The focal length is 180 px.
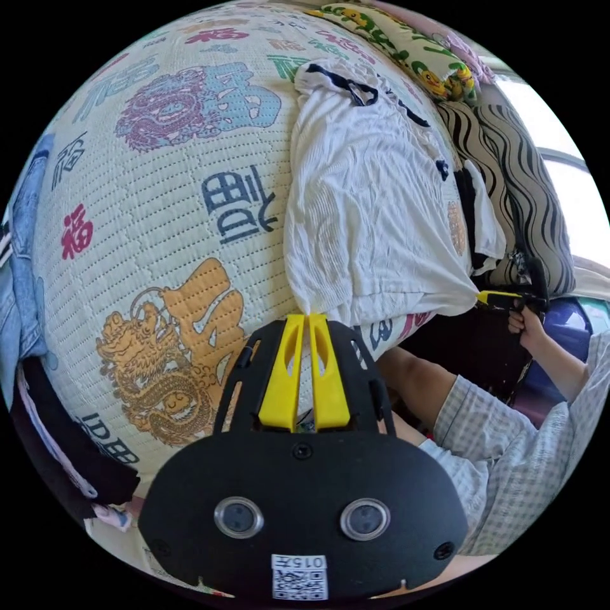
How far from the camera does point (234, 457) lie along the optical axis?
0.04 meters

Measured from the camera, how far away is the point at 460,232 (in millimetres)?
369

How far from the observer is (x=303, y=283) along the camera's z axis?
161mm

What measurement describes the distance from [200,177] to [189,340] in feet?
0.44

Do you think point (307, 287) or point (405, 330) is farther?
point (405, 330)

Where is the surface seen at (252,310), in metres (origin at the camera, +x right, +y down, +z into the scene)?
(-0.048, -0.001, 0.149)

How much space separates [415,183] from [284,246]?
0.882ft

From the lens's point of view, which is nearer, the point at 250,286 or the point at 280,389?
the point at 280,389

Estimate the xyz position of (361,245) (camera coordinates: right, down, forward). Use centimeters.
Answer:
(6.0, -7.3, 18.4)

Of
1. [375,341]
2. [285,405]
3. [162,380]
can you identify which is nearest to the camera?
[285,405]

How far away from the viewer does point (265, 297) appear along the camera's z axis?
15.3cm

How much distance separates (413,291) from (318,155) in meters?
0.23

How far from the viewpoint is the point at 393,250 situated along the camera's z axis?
218 millimetres

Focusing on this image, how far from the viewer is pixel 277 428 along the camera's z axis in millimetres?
60

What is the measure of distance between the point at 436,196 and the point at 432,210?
5.5cm

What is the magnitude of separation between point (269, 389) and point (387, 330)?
20.8cm

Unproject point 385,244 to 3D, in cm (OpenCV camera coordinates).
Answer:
(10.0, -8.6, 20.8)

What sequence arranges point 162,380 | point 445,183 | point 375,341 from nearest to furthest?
point 162,380 → point 375,341 → point 445,183

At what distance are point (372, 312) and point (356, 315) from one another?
2.4 cm

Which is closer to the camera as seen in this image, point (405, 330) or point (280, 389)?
point (280, 389)

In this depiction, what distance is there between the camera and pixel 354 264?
0.605 ft

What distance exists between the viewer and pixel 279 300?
0.525ft

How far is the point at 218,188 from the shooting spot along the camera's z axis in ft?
0.38
